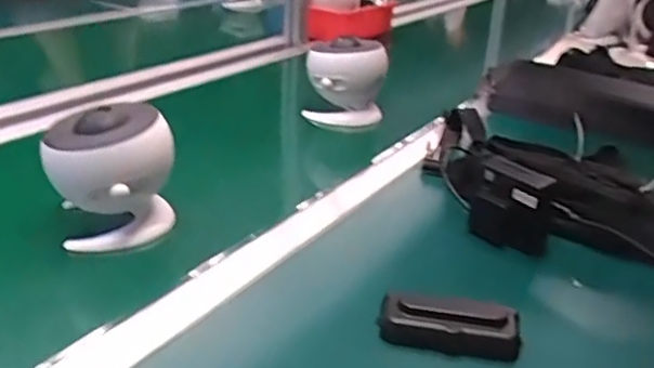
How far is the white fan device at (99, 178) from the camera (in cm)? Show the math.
Endpoints: (110, 104), (109, 252)
Real span: about 13.8 cm
Span in the image = sqrt((110 - 109)^2 + (252 - 104)^2) = 148 px
Focal length: about 650 px
Distance from the camera = focal length * real span / span in the image = 650 * 13.8 / 148 = 60.6 cm
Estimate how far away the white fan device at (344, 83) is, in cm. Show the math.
Endpoints: (344, 36), (344, 129)
Real span: about 13.7 cm
Span in the image = 129 - 36 = 93 px
Distance from the camera = focal length * real span / span in the image = 650 * 13.7 / 93 = 95.8 cm
